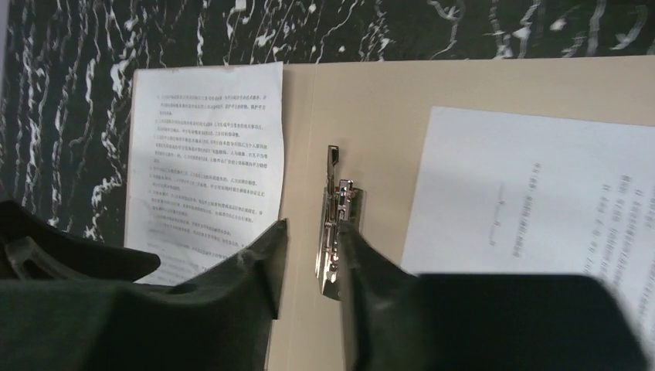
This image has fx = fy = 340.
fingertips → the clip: 13.4cm
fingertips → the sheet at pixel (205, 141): 23.5cm
